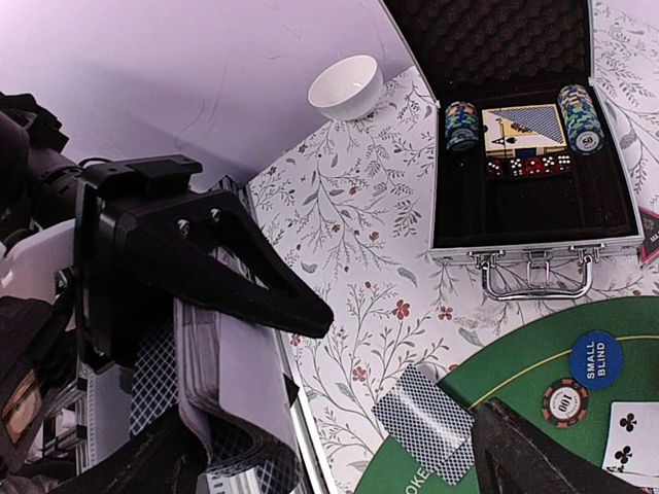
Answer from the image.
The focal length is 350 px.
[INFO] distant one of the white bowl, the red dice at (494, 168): the white bowl
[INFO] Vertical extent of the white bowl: 66 mm
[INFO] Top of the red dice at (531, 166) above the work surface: 21 mm
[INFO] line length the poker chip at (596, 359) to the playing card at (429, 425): 153 mm
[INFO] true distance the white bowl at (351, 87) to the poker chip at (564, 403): 494 mm
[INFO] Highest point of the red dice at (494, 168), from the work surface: 21 mm
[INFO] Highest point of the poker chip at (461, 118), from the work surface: 45 mm
